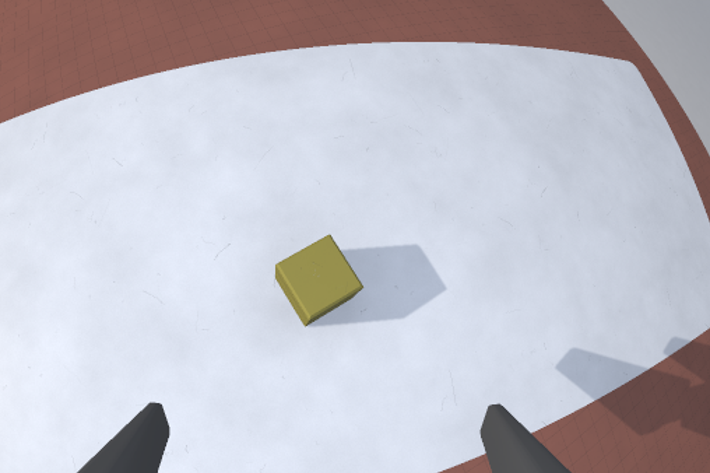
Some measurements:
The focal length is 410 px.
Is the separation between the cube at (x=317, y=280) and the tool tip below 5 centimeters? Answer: no
